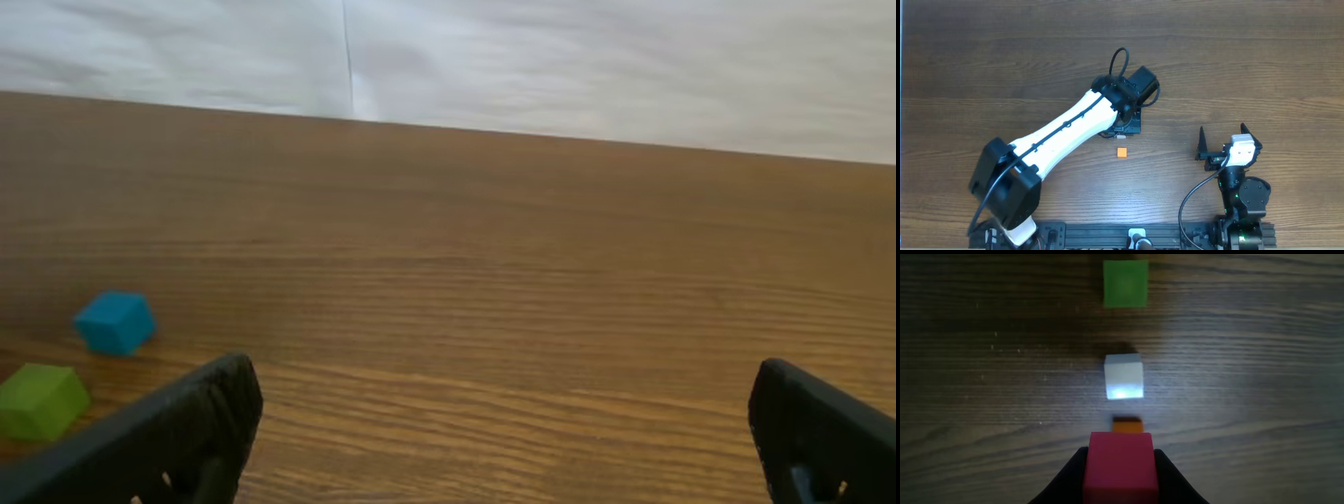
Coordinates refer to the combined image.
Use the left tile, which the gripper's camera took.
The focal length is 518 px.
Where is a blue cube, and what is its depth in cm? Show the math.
Location: (116, 323)
Edge pixels: (115, 292), (115, 355)
Size in the image = 355 - 292 = 63 px
Physical size ≈ 3.9 cm
Distance = focal length × physical size / size in the image = 518 × 3.9 / 63 = 32.1 cm
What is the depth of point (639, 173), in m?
0.558
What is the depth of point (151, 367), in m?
0.308
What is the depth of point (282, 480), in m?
0.250
